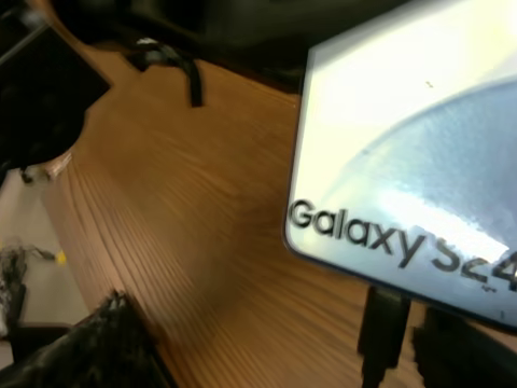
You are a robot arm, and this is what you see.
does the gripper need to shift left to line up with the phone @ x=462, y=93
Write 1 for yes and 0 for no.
0
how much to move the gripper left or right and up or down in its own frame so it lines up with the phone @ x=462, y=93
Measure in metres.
right: 0.042 metres, up: 0.058 metres
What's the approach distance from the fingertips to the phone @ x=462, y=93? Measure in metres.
0.013 metres
